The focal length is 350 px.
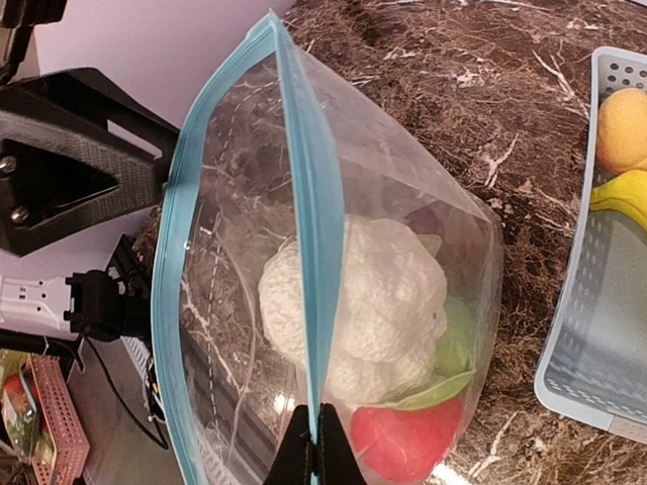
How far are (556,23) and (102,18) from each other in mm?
649

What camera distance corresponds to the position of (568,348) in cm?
22.7

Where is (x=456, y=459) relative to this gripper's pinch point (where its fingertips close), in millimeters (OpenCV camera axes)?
(126, 140, 155)

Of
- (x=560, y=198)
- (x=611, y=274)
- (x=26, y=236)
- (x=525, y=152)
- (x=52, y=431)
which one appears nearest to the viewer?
(x=26, y=236)

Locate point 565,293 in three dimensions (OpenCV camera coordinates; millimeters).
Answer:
(160, 32, 180)

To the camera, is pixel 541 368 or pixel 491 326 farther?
pixel 491 326

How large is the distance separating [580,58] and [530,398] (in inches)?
14.40

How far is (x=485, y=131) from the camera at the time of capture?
0.32 metres

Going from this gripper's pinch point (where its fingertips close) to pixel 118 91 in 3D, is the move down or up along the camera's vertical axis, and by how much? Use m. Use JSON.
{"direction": "up", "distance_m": 0.118}

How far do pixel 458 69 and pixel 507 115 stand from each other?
90mm

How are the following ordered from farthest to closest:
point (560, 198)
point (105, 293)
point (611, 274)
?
1. point (105, 293)
2. point (560, 198)
3. point (611, 274)

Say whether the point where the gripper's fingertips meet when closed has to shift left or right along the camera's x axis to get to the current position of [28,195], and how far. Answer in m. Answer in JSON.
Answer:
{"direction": "left", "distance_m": 0.113}

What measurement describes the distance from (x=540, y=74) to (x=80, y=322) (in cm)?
61.6

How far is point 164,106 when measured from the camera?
54.2cm

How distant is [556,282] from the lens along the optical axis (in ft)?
0.82

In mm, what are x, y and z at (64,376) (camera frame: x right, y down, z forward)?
(-584, 311, 622)

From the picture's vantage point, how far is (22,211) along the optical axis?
103 millimetres

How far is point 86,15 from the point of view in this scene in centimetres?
37.6

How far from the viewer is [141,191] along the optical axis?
0.10 meters

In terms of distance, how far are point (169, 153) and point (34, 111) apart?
0.187 feet

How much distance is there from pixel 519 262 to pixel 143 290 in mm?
528

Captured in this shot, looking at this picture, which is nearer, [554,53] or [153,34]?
[554,53]

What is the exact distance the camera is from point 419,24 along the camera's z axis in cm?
39.8

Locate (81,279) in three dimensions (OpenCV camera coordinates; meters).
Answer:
(-0.301, 0.047, 0.377)

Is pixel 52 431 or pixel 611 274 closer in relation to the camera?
pixel 611 274

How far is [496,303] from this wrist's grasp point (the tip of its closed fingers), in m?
0.23

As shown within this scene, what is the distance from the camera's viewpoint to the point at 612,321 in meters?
0.21
